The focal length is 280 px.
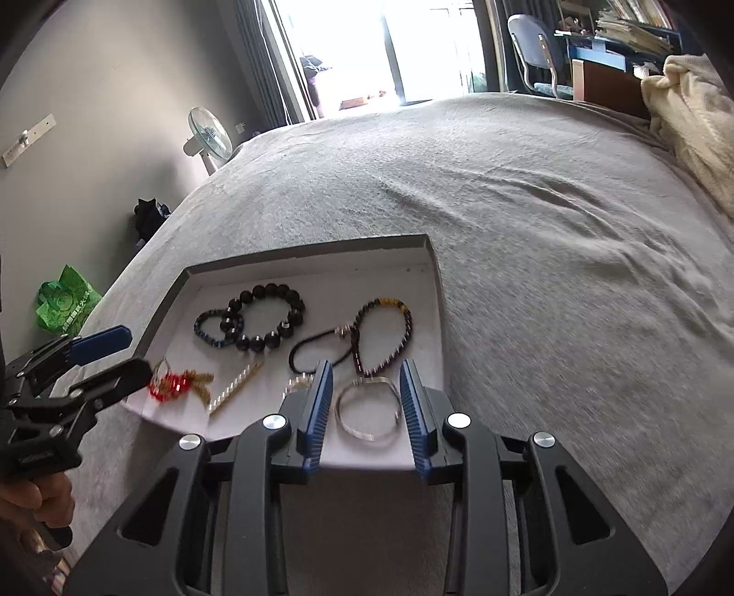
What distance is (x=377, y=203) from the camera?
1.193 ft

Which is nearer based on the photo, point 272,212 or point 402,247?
point 402,247

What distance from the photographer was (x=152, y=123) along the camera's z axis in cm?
108.5

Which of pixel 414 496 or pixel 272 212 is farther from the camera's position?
pixel 272 212

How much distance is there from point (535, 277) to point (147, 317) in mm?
479

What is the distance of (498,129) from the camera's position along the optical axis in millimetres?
479

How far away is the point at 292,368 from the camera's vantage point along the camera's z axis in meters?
0.221

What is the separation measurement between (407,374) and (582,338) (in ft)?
0.556

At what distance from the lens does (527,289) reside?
21.7 cm

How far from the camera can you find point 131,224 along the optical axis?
1120 millimetres

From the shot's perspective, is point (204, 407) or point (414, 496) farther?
point (204, 407)

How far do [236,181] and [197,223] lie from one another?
0.167 m

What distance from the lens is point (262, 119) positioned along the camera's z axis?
2.010 metres

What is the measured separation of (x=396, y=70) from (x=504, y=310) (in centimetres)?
248.8

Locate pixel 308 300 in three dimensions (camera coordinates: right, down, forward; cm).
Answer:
(-5.3, -0.1, 26.9)

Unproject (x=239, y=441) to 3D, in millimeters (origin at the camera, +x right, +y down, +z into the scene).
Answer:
(-35, 39, 67)

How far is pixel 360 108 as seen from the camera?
8.078 ft
